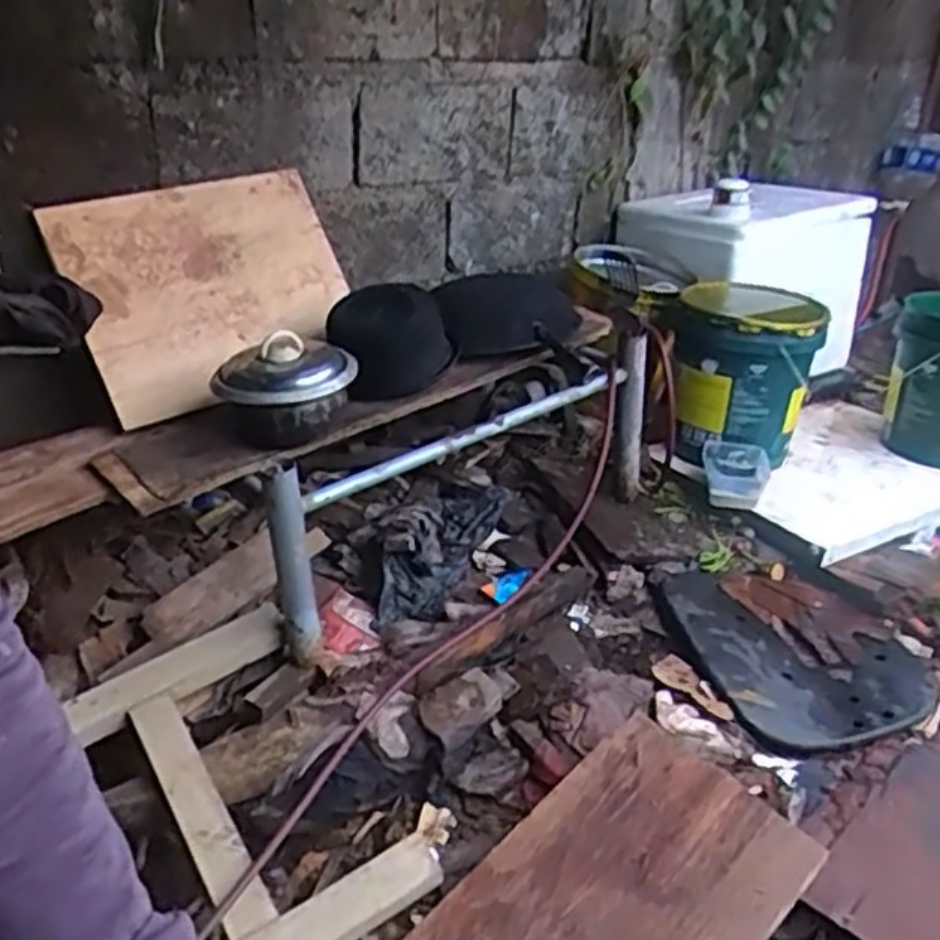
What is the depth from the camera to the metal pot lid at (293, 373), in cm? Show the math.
Opposite edges: (210, 379), (358, 371)
Actual span across the view ≈ 22.7 cm
Apparent span = √((358 - 210)² + (379 - 371)²) = 148 px
Focal length ≈ 900 px
Distance from the camera = focal length × actual span / apparent span = 900 × 22.7 / 148 = 138.0 cm
